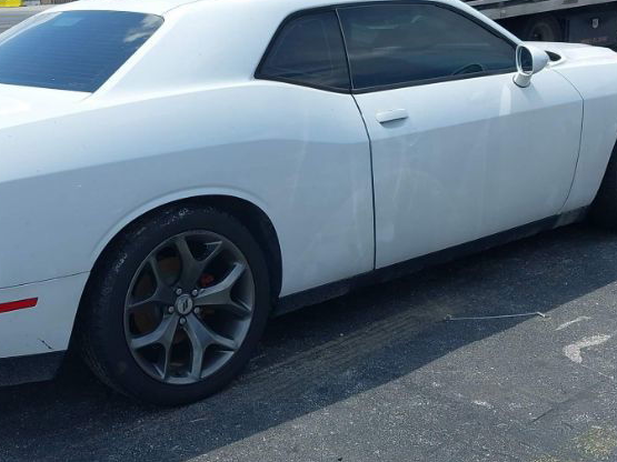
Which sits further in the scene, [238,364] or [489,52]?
[489,52]

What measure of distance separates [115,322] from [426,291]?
1.93 metres

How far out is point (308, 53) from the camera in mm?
3995

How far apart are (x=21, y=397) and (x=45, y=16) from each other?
184 cm

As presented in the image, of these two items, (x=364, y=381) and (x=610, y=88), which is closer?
(x=364, y=381)

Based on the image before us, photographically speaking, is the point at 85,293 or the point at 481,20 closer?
the point at 85,293

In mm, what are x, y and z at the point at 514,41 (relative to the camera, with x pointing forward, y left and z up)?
(4778, -1017, 941)

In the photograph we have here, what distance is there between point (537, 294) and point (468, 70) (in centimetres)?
114

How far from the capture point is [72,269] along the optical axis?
3174 mm

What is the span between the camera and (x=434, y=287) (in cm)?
483

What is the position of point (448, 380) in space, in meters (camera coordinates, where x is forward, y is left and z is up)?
(3.79, -0.55, -0.59)

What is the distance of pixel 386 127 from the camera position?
160 inches

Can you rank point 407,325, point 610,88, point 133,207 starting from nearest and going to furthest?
point 133,207, point 407,325, point 610,88

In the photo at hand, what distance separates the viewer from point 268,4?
3955 millimetres

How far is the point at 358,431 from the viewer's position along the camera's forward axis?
11.2 feet

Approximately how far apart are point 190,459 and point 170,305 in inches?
22.9

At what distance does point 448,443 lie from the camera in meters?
3.30

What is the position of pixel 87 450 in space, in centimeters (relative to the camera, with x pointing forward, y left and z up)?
(331, 78, -78)

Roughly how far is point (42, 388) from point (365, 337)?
1.41 meters

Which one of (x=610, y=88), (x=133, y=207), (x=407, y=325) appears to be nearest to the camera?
(x=133, y=207)

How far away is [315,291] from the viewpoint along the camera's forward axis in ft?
13.1

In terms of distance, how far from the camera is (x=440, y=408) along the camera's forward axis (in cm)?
356

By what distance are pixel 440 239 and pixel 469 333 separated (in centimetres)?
46
